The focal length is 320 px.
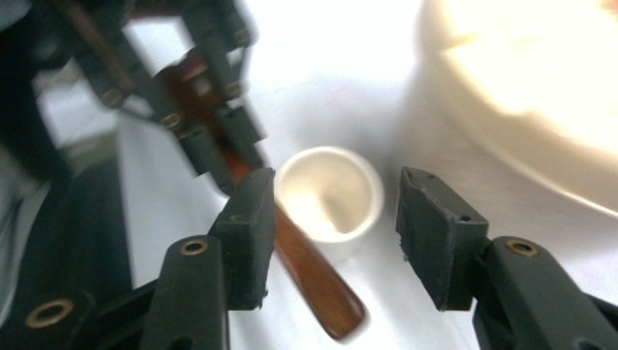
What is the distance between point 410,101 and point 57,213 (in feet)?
1.15

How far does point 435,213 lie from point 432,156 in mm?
125

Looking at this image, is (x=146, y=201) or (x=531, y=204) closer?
(x=531, y=204)

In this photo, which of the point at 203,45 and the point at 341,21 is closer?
the point at 203,45

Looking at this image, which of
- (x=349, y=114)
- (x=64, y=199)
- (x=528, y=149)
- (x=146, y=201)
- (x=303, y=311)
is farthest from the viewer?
(x=64, y=199)

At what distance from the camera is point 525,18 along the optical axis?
0.513 feet

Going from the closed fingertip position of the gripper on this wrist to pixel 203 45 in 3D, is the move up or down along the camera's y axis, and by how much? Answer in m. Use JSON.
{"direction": "up", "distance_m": 0.061}

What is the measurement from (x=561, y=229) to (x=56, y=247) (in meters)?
0.39

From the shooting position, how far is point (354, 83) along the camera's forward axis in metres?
0.33

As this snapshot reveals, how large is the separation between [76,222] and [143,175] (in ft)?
0.38

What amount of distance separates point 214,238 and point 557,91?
0.14 metres

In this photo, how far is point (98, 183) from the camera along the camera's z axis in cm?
34.7

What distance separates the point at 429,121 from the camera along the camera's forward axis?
186mm

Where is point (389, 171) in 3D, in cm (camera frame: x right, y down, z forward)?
(7.1, -0.3, 27.6)

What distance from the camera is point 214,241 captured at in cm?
7.1

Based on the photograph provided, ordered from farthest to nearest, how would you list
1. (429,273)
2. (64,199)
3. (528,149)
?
(64,199) → (528,149) → (429,273)

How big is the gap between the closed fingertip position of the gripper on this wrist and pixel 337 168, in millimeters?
101

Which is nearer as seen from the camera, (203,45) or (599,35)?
(203,45)

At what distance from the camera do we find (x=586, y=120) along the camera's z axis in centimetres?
11.3

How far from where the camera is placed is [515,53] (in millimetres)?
140

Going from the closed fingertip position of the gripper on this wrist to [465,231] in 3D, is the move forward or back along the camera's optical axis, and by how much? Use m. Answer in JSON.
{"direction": "back", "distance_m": 0.042}

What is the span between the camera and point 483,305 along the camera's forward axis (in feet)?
0.23

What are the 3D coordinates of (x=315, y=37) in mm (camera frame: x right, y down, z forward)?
(8, -155, 357)

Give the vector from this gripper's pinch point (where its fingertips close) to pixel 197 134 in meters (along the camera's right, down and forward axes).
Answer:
(-0.056, -0.023, 0.023)

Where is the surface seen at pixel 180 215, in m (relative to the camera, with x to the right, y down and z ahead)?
(-0.101, 0.032, 0.248)

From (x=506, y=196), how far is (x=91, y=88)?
0.19 meters

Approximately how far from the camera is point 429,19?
15.4 centimetres
